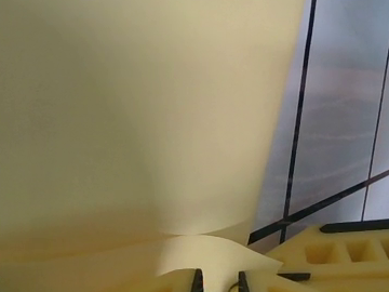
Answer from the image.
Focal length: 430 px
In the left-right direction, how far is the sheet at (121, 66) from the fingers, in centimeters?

2.0 cm left.

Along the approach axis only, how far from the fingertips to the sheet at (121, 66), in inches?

0.5 in.

